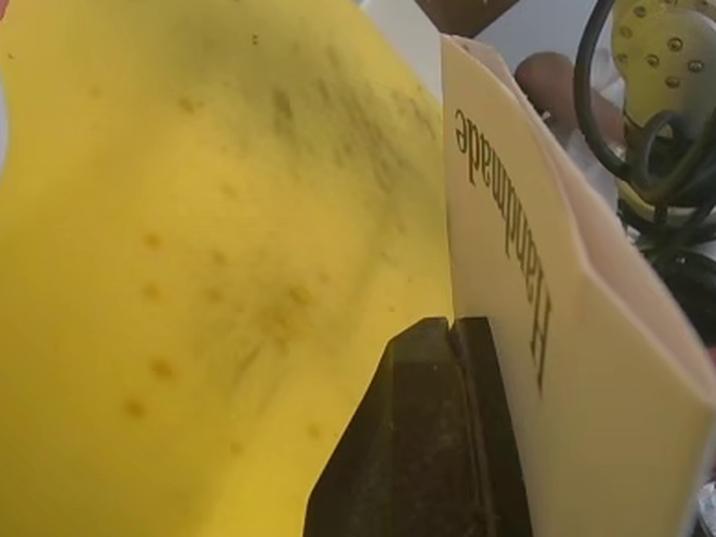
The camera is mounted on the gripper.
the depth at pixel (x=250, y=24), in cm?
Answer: About 33.5 cm from the camera.
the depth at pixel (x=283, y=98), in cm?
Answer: About 32.1 cm from the camera.
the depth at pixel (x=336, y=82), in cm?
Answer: About 37.7 cm from the camera.
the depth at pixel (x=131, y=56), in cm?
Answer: About 25.6 cm from the camera.
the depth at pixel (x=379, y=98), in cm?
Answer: About 41.1 cm from the camera.
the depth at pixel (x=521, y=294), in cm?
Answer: About 6.8 cm from the camera.
